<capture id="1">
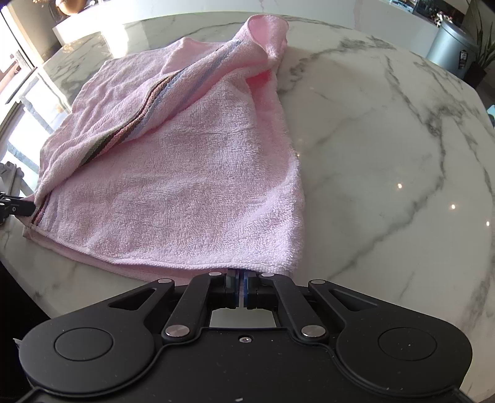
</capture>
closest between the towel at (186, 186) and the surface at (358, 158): The towel at (186, 186)
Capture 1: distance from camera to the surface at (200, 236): 0.151 m
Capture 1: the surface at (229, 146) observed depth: 0.168 m
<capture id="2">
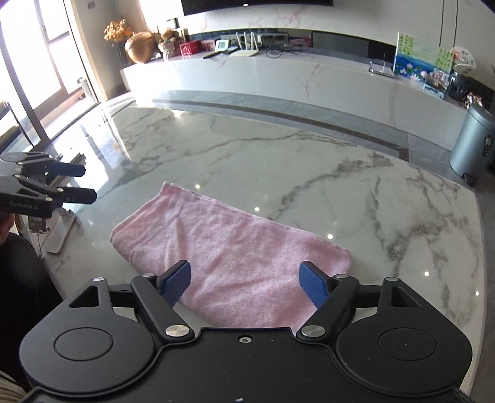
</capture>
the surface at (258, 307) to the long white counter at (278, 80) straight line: 1.478 m
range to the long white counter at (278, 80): 1.354 m
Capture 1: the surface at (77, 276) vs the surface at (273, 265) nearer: The surface at (273, 265)
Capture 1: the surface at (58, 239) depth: 0.162 m
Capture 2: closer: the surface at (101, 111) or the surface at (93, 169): The surface at (93, 169)
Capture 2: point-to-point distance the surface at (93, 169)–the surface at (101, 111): 2.095 m
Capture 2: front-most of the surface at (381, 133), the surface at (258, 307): The surface at (258, 307)
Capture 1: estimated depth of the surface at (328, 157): 0.197 m
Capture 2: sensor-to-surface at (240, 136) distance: 0.513 m
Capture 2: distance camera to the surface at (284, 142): 0.478 m
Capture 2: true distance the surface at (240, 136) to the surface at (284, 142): 0.104 m
